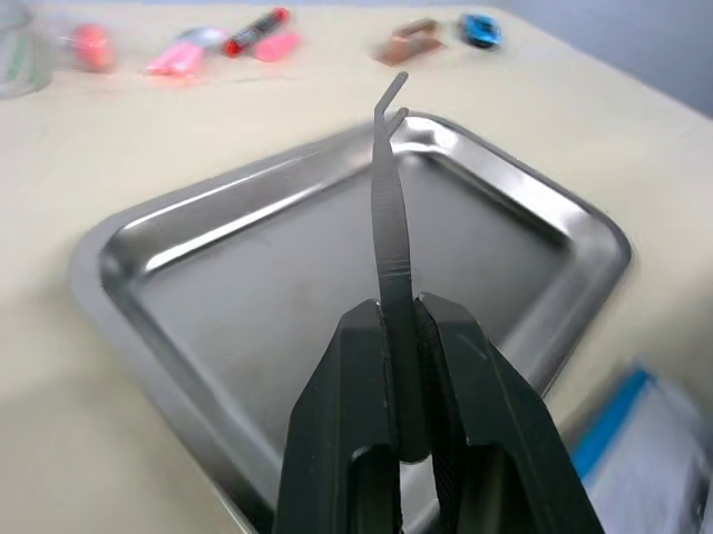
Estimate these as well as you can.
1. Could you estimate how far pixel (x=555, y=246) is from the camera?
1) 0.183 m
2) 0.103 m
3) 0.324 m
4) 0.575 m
3) 0.324 m
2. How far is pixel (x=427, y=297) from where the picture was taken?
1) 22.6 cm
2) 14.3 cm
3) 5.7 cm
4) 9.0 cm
4) 9.0 cm
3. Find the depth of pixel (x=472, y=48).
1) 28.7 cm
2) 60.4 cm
2) 60.4 cm
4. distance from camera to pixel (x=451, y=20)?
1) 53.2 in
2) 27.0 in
2) 27.0 in
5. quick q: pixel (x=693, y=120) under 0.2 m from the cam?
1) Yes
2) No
2) No
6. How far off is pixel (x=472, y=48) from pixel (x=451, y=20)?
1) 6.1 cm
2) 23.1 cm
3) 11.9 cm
3) 11.9 cm
